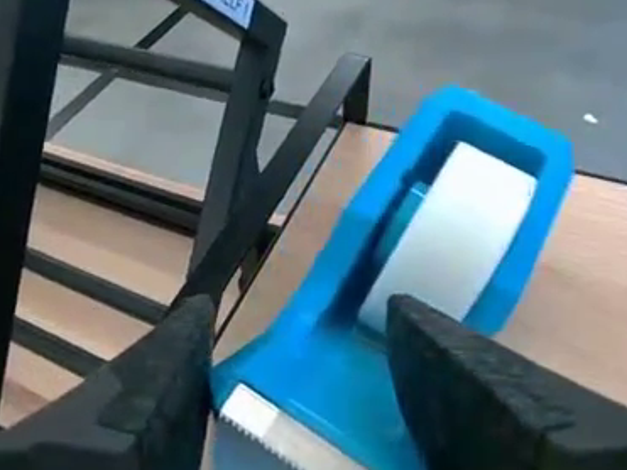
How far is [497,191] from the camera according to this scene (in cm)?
13.1

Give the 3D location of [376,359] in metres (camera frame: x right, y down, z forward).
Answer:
(0.013, 0.026, 0.119)

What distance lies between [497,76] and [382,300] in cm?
202.1

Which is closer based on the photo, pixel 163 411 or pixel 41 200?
pixel 163 411

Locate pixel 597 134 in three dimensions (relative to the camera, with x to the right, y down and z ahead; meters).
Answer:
(0.871, -0.312, 1.772)

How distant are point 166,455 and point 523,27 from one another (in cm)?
237.5

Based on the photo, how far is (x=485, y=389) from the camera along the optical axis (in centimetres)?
7.4

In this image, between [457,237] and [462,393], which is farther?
[457,237]

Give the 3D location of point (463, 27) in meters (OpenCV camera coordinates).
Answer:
(0.575, -0.800, 2.163)

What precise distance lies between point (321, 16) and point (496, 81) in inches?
29.95

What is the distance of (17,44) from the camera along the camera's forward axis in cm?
13.2

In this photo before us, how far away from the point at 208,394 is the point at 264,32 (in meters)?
0.193

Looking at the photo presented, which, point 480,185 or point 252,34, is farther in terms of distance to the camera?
point 252,34

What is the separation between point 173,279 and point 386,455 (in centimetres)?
28.4

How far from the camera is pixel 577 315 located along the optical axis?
0.162 meters

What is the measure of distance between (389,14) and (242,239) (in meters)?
2.275

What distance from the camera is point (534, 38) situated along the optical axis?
2103 millimetres

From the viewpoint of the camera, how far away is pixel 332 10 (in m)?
2.273

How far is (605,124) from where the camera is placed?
1.797m

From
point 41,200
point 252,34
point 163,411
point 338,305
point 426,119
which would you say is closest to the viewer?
point 163,411

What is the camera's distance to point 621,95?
73.97 inches

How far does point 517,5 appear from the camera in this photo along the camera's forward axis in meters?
2.237

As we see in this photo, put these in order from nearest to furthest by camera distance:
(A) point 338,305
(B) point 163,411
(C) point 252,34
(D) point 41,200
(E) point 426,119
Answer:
(B) point 163,411, (A) point 338,305, (E) point 426,119, (C) point 252,34, (D) point 41,200
